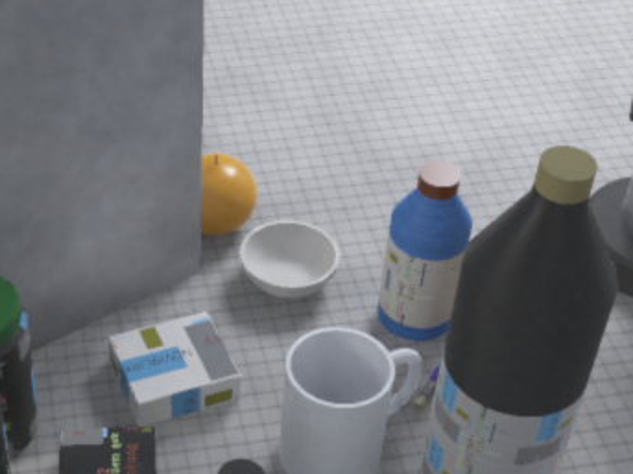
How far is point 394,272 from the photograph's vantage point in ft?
3.247

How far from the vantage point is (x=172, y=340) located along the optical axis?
96.5cm

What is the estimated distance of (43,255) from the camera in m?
0.930

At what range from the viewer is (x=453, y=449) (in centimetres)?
81.1

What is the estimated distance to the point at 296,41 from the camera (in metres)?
1.329

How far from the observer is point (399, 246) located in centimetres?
97.0

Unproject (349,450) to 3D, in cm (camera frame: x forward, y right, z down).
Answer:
(87.5, 2.2, 14.6)

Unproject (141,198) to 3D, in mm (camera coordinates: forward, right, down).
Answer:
(964, -133, -29)

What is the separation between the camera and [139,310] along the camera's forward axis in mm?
1025

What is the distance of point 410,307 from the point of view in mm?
999

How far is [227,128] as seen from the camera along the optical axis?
121.2cm

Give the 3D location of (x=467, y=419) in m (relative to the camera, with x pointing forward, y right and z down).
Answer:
(0.786, 0.091, 0.111)
